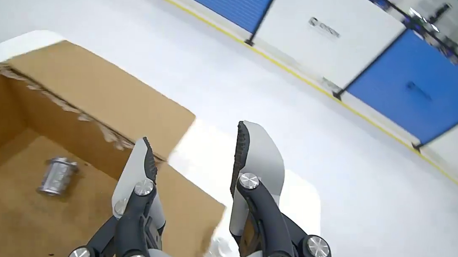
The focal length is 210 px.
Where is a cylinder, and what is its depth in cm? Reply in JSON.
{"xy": [58, 176], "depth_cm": 35.3}
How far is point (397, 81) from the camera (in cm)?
237.3
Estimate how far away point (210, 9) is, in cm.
265.4
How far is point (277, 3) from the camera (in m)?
2.358
